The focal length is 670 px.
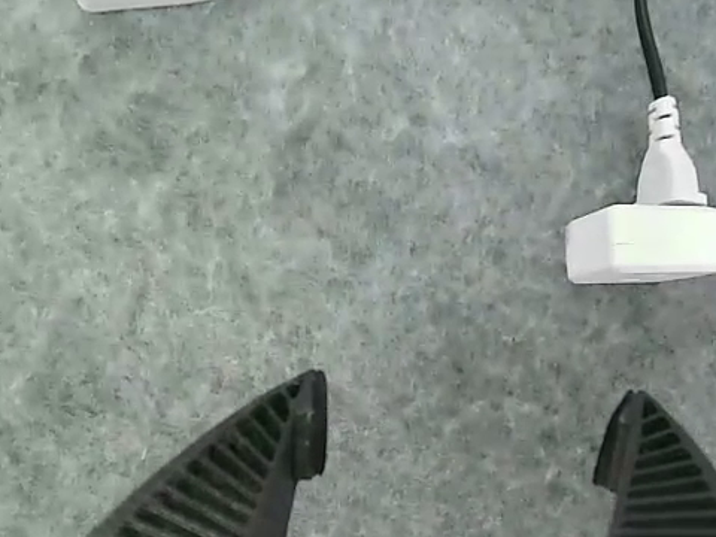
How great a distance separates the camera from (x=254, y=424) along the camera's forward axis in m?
0.113

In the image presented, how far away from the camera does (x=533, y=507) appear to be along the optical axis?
21.7 centimetres

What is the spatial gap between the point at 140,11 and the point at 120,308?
9.0cm

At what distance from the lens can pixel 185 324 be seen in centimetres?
20.5

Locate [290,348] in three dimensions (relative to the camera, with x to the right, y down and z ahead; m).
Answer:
(-0.021, 0.025, 0.209)

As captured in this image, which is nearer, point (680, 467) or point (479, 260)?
point (680, 467)

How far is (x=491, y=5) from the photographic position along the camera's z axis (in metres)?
0.229

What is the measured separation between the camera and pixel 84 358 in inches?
7.87

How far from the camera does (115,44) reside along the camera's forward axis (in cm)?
20.9

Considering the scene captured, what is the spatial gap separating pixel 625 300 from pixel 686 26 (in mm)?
103

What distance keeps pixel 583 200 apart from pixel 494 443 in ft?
0.288

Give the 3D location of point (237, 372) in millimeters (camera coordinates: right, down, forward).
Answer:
(-37, 32, 206)

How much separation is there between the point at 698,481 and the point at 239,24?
0.596ft

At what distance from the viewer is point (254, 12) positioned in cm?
21.6

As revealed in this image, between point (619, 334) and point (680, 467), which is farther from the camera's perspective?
point (619, 334)

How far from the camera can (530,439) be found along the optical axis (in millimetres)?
219

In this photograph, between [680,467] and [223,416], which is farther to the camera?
[223,416]

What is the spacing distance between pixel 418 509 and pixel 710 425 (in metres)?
0.107

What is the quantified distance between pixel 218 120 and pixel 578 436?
15.5 cm

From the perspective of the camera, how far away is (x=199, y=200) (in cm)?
20.9

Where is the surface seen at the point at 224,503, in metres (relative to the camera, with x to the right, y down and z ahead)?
(-0.019, 0.033, 0.094)
